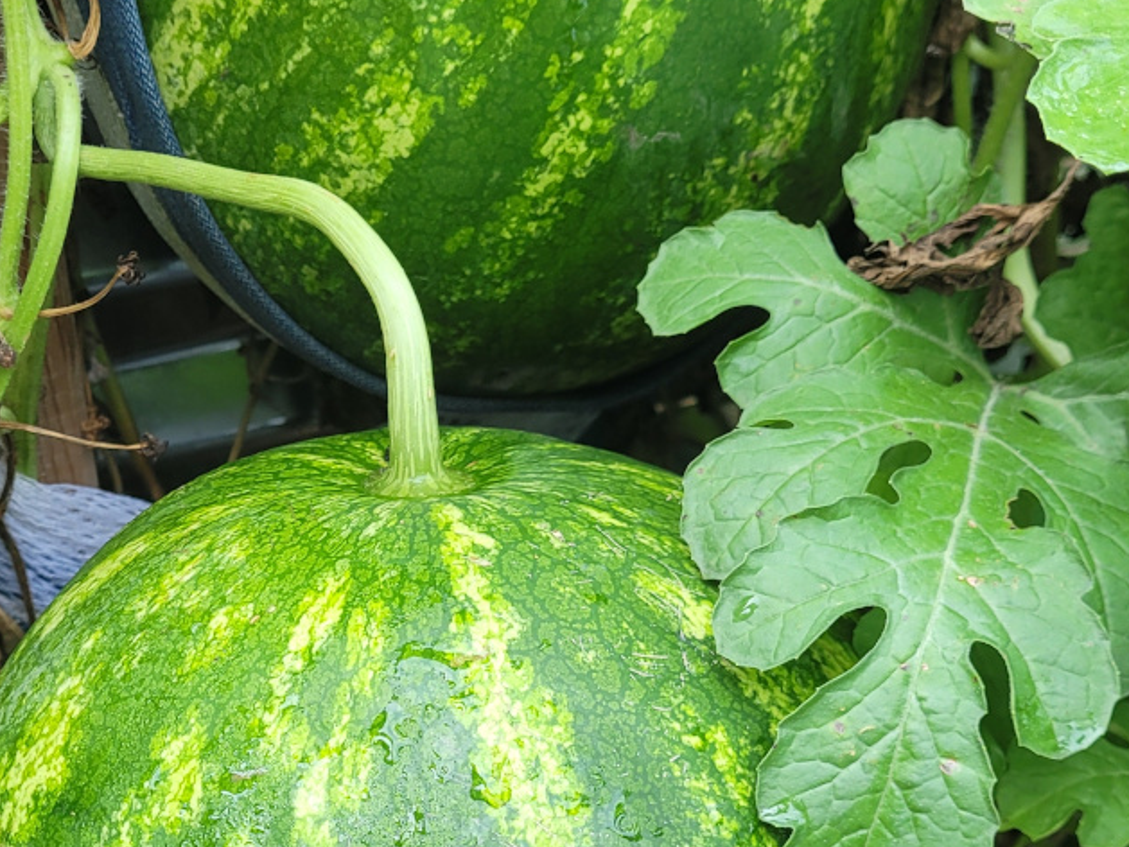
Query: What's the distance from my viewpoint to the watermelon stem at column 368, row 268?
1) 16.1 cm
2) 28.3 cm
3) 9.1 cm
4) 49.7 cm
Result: 4
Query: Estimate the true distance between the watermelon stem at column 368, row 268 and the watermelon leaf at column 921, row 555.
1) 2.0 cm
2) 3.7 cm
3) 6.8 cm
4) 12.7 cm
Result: 4
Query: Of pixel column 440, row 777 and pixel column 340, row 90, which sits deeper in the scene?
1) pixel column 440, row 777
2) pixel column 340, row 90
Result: 2
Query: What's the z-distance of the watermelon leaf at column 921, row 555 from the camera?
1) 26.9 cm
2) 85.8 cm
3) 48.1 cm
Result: 3
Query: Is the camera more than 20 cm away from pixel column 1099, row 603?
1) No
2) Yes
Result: 2
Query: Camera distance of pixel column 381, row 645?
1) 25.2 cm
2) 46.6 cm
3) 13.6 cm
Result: 2
